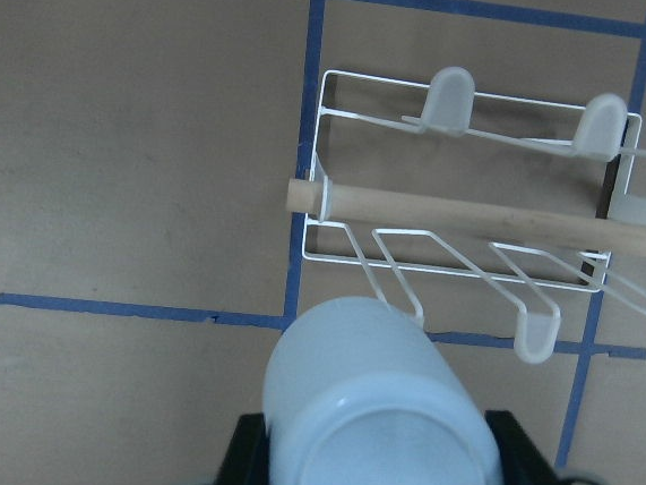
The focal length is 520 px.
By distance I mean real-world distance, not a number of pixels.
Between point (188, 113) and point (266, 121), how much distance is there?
0.055 meters

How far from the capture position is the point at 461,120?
0.224 meters

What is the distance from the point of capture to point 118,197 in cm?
38.4

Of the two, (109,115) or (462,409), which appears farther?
(109,115)

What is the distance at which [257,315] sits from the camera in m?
0.405

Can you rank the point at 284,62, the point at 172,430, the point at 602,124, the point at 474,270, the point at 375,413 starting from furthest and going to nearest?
1. the point at 172,430
2. the point at 474,270
3. the point at 284,62
4. the point at 602,124
5. the point at 375,413

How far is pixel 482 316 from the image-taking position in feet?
1.340

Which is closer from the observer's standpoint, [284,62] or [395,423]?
[395,423]

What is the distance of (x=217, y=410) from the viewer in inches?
16.61

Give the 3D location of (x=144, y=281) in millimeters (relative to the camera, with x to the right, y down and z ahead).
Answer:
(-134, 29, 398)

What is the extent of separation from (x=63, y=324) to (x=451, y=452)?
0.360 meters

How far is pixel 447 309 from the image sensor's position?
40.7 centimetres

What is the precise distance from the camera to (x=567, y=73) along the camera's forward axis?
36.9 cm

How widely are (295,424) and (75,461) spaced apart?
38.2 cm

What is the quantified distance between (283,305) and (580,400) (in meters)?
0.258

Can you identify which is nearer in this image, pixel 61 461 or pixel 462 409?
pixel 462 409

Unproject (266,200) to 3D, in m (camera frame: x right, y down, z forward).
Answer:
(-0.042, -0.031, 0.387)

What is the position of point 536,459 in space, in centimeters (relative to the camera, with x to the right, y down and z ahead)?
(5.0, 5.1, 12.2)

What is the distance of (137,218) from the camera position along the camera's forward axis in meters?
0.387

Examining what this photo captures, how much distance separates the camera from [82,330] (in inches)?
15.93

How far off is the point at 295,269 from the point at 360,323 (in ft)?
0.763

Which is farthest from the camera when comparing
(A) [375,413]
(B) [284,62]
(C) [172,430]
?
(C) [172,430]

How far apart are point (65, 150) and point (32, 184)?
0.035 m
